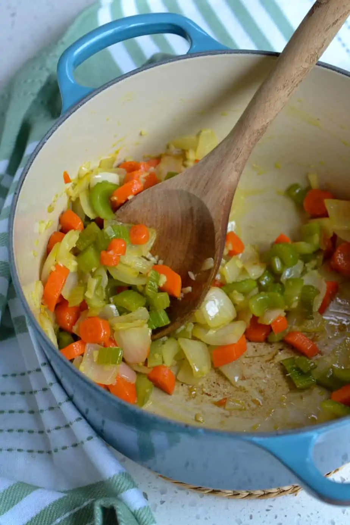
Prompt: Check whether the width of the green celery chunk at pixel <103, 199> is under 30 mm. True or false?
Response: True.

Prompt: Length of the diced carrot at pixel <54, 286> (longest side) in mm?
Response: 28 mm.

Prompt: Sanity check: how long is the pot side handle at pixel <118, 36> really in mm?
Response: 94 mm.

